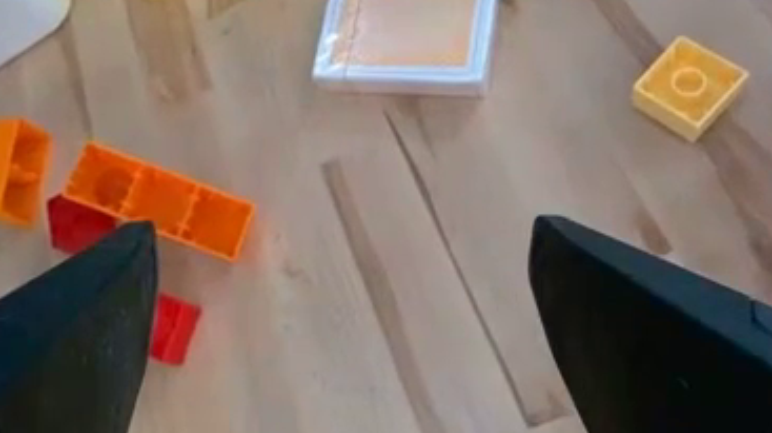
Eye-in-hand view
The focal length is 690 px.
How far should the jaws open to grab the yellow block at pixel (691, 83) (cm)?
About 3.4 cm.

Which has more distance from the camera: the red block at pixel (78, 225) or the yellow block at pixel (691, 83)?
The red block.

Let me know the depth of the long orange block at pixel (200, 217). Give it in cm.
About 36.1 cm.

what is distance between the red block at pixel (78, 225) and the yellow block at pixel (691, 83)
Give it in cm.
About 32.0 cm.

